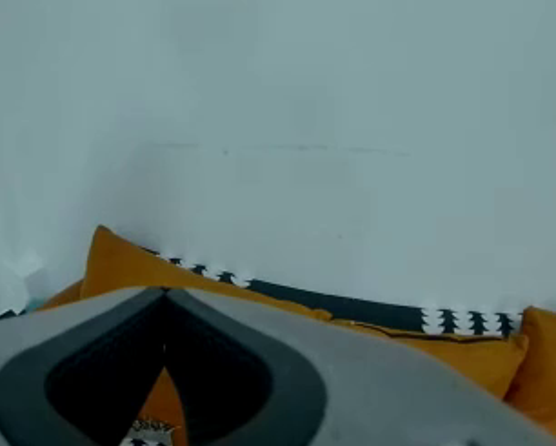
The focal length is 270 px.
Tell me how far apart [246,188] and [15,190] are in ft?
3.02

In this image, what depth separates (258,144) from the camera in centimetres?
51.7

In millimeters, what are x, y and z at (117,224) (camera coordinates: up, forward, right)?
(-21, 664, -423)

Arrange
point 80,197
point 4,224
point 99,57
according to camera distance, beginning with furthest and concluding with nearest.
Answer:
point 4,224, point 80,197, point 99,57

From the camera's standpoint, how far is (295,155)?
0.51 m

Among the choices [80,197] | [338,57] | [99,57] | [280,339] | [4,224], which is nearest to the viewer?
[280,339]

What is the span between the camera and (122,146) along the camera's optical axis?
56.7cm

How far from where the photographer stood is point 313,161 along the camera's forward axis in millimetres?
514

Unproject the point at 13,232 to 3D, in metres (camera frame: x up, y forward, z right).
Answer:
(-0.105, 0.799, -1.045)

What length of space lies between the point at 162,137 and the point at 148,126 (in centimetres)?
4.5

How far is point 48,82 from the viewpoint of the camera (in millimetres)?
525

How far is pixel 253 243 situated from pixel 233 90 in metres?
0.31

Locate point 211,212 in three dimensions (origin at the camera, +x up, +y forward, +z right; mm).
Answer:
(21, 591, -139)

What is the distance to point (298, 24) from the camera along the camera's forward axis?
0.41 m

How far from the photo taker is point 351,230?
21.74 inches

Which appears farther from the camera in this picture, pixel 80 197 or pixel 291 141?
pixel 80 197

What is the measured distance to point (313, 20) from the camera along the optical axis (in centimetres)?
40.9

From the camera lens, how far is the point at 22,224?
78.3 cm

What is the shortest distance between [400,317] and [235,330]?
57.0 cm

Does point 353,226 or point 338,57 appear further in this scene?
point 353,226

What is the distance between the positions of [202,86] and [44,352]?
53.3 centimetres

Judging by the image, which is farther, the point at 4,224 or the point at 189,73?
the point at 4,224

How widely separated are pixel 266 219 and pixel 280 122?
0.630 feet
